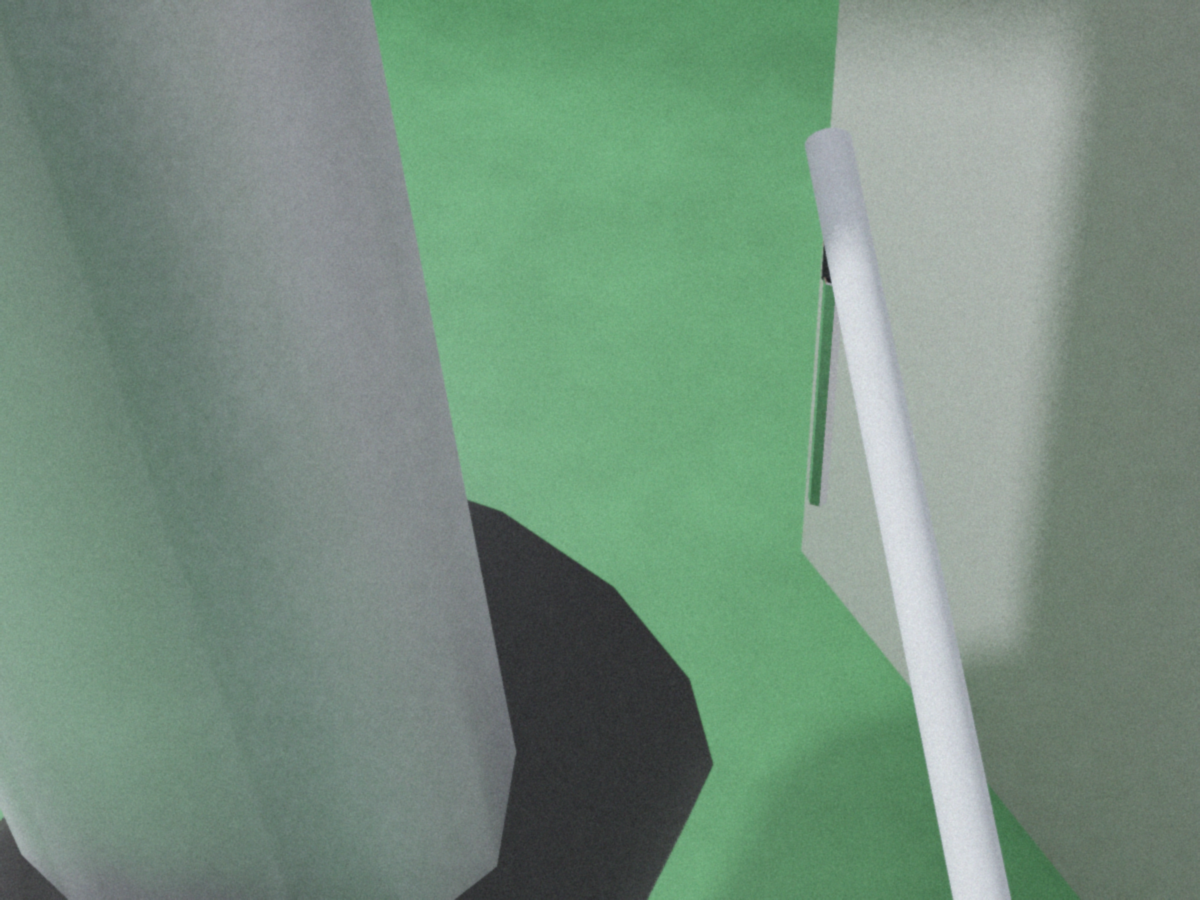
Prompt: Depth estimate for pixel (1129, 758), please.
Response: 0.556 m.

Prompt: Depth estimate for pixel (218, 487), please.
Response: 0.286 m.

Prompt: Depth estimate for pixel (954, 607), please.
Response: 0.613 m.

